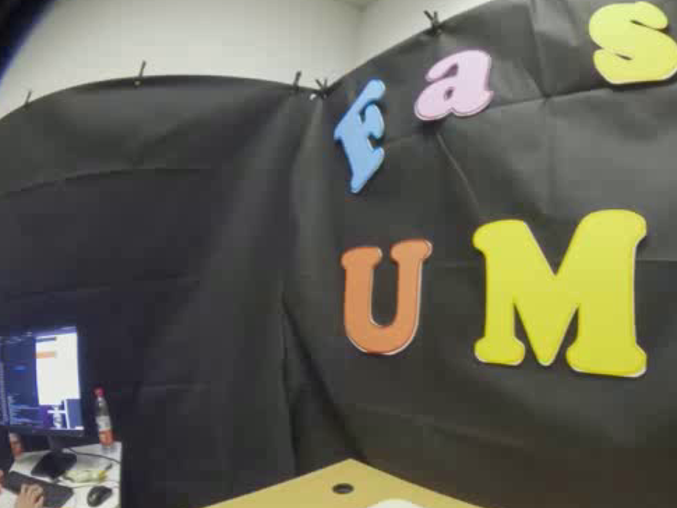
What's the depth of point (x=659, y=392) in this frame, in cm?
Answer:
47.4
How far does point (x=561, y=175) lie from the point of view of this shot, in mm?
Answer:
662
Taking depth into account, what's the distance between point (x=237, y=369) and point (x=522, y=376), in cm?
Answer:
74.0
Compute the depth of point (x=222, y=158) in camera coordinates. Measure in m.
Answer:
1.105
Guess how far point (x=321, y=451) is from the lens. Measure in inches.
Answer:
45.6
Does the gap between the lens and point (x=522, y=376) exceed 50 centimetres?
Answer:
yes
